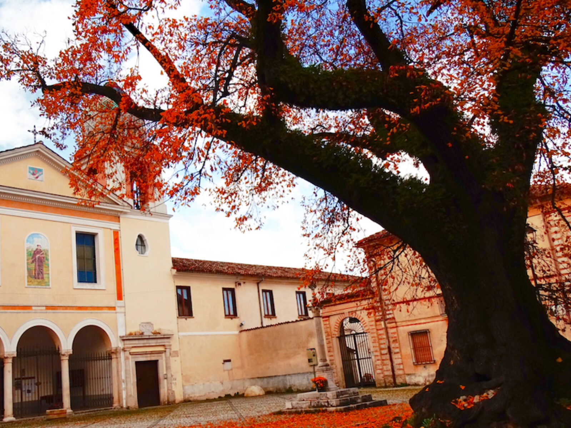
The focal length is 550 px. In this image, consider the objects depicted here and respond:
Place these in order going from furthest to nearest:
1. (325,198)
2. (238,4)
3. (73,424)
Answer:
1. (73,424)
2. (325,198)
3. (238,4)

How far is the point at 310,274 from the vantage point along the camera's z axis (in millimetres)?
11182

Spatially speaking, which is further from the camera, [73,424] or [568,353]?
[73,424]

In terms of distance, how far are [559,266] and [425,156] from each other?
1335cm

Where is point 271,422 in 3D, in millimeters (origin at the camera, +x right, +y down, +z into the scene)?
(-314, 4652, 12215)

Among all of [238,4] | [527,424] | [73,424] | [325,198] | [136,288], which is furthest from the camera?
[136,288]

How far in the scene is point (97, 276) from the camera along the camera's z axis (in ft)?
75.5

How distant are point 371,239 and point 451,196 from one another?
15.4 m

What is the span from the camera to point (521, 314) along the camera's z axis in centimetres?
783

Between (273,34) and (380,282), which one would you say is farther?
(380,282)

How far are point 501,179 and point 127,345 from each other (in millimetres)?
19248

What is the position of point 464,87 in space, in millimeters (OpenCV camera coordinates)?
(2541, -1789, 7860)

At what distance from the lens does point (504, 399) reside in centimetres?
726

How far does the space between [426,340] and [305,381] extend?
251 inches

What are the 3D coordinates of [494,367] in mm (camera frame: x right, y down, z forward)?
(2866, 2109, 7621)

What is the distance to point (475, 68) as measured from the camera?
8107mm

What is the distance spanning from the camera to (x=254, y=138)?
783 centimetres

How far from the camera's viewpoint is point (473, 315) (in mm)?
7912

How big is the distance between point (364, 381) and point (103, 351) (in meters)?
11.7

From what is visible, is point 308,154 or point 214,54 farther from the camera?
point 214,54

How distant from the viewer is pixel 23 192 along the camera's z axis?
20831 mm

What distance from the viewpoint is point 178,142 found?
865 centimetres

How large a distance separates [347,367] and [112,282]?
10.9 meters
